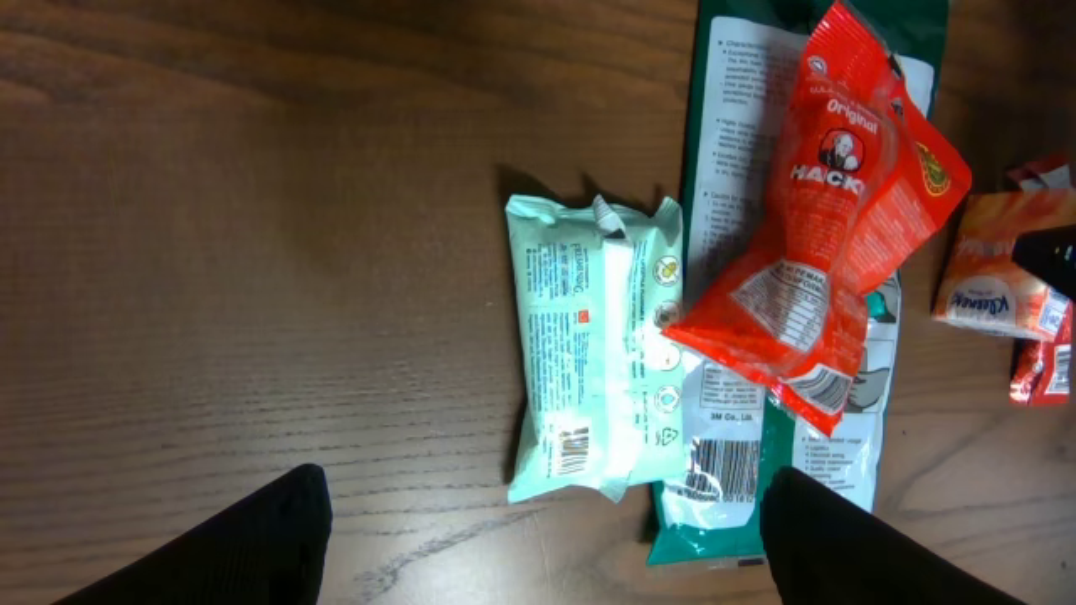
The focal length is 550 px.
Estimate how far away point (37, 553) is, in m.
0.20
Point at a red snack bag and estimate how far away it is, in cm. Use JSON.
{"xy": [868, 184], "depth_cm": 21.3}
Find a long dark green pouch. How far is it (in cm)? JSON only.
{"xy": [745, 436], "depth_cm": 26.4}
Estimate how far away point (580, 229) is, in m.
0.22
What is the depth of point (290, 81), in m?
0.21
